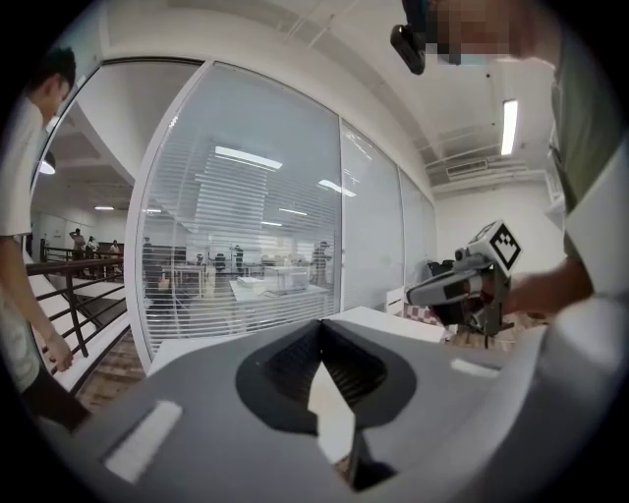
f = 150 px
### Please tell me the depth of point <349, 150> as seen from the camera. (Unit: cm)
108 centimeters

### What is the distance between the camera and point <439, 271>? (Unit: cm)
209 centimeters

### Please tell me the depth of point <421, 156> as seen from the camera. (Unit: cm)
254 centimeters

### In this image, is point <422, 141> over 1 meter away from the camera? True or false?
True

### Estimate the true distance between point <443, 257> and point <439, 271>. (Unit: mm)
1189 millimeters

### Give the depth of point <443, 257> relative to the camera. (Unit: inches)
113 inches

